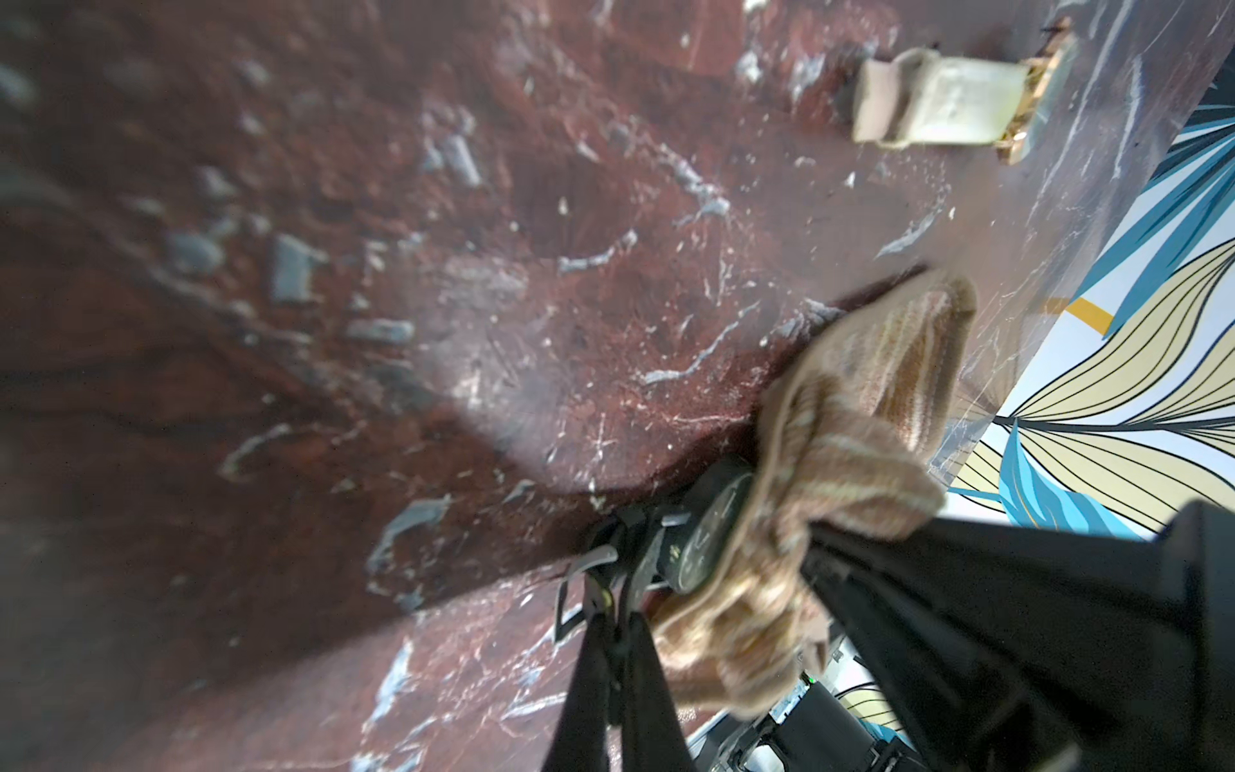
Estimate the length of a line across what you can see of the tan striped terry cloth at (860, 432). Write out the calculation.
Physical size ≈ 16.2 cm
Edges: (723, 707), (942, 271)
Size in pixels = √((942 - 723)² + (707 - 271)²) = 488 px
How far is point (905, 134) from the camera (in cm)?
9.5
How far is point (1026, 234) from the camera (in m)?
0.217
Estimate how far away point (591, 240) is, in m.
0.072
